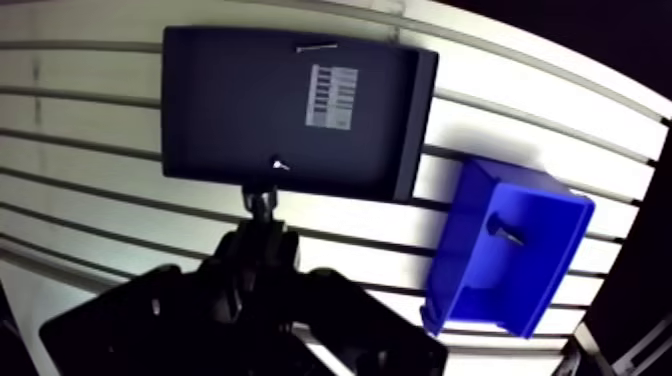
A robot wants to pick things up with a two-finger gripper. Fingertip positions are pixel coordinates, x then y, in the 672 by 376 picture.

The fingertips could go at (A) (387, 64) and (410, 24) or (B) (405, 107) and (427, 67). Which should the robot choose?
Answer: A

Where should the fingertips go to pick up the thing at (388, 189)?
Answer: [[386, 110], [442, 99]]

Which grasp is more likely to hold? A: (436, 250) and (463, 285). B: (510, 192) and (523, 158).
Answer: B

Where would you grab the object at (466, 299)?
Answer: [[432, 249], [479, 254]]

